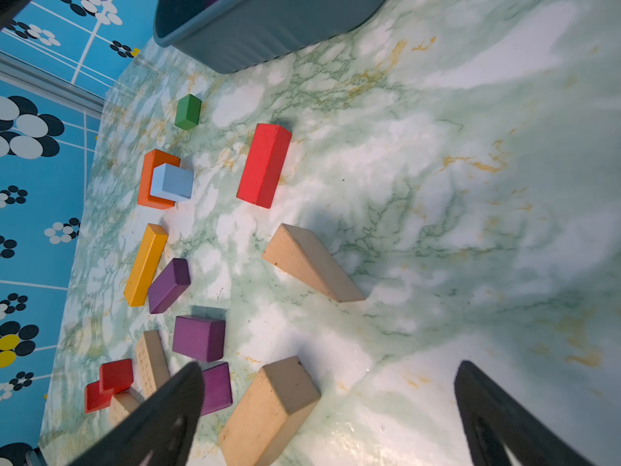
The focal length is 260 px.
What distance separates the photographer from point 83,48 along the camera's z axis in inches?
21.20

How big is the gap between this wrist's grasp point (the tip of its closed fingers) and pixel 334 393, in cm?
6.8

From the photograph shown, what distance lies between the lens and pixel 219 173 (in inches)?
10.36

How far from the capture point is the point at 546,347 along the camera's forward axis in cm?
10.0

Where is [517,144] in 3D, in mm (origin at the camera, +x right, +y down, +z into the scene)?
(96, -38, 115)

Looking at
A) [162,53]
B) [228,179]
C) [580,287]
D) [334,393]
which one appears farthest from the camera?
[162,53]

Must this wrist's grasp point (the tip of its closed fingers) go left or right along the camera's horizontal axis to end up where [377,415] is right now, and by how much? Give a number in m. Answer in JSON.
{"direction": "right", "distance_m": 0.030}

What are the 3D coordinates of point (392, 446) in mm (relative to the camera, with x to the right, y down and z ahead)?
(41, 98, 129)

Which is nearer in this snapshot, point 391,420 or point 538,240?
point 538,240

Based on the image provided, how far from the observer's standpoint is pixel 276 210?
0.673ft

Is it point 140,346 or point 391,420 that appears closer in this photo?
point 391,420

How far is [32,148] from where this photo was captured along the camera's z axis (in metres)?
0.596

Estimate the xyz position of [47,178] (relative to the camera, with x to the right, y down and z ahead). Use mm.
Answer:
(-591, -115, 610)

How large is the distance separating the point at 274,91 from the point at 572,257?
228 mm

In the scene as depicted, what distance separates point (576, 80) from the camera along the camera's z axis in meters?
0.106

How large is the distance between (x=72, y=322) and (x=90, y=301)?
0.096m

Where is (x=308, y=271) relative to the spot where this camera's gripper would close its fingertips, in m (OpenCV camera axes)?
(-0.005, -0.030, 0.043)

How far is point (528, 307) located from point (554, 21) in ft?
0.403

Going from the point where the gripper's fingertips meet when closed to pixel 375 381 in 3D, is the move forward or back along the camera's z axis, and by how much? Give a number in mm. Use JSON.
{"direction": "forward", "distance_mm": 43}

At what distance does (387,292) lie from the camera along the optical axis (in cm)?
14.2

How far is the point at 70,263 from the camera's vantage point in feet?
2.043

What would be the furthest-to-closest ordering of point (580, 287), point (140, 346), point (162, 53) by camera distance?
point (162, 53), point (140, 346), point (580, 287)

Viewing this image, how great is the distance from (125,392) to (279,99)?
347 mm

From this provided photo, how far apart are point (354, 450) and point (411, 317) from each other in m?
0.074

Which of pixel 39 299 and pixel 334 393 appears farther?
pixel 39 299

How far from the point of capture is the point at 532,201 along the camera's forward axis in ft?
0.358

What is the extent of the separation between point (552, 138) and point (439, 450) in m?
0.138
